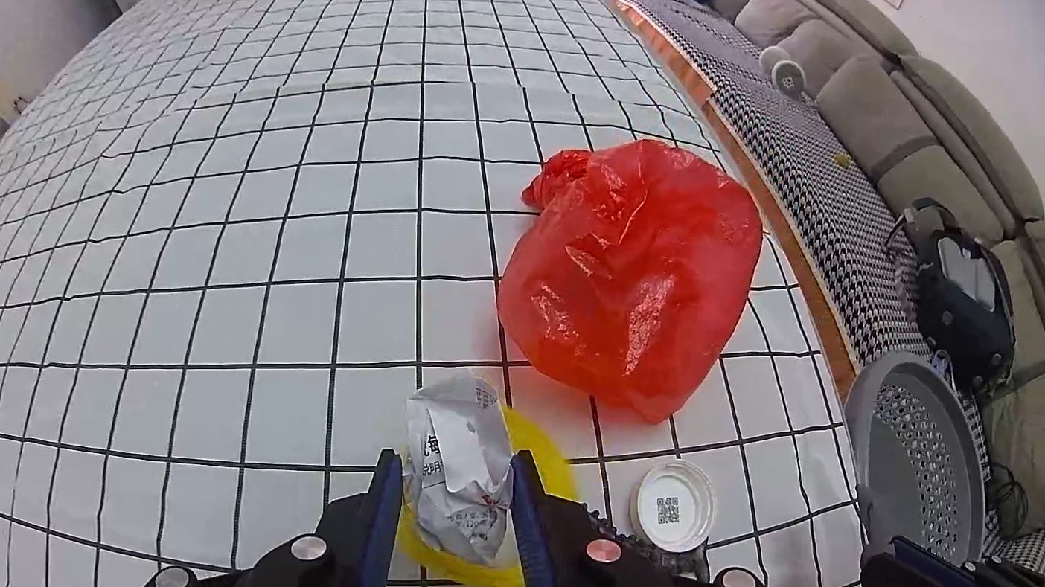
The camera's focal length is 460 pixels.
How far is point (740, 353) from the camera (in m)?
0.215
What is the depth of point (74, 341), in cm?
19.8
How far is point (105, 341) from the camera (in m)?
0.200
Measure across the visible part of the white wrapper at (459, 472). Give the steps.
True size ≈ 4.9 cm
Edge pixels: (458, 376), (460, 557)
Size in the image = √((460 − 458)² + (557 − 376)²) = 181 px
